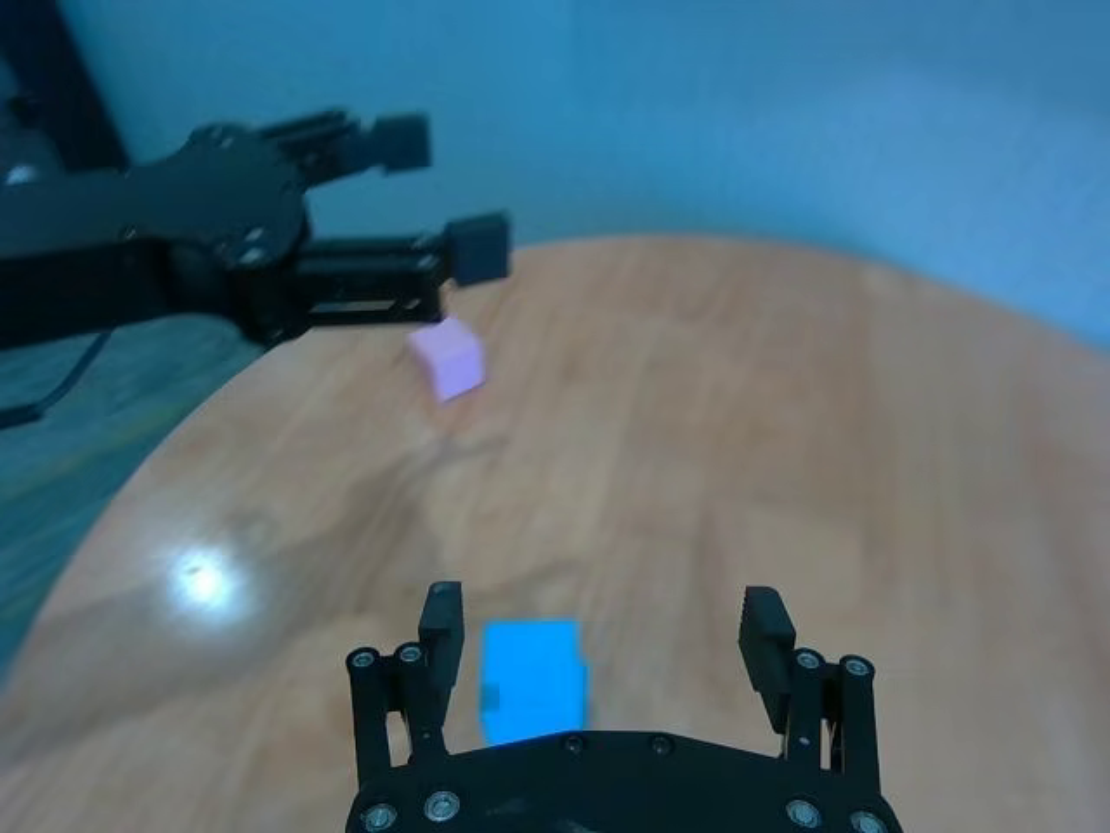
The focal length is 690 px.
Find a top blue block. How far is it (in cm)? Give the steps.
Position in the image: (533, 681)
Edges: (479, 682), (585, 682)
Apparent span = 585 - 479 = 106 px
True span ≈ 3.4 cm
Distance = focal length * true span / apparent span = 690 * 3.4 / 106 = 22.1 cm
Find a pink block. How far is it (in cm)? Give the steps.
Position in the image: (450, 358)
Edges: (428, 368), (479, 342)
Apparent span = sqrt((479 - 428)^2 + (368 - 342)^2) = 57 px
True span ≈ 3.1 cm
Distance = focal length * true span / apparent span = 690 * 3.1 / 57 = 37.5 cm
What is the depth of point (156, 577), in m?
0.310
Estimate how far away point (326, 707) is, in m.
0.267
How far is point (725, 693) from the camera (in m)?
0.268
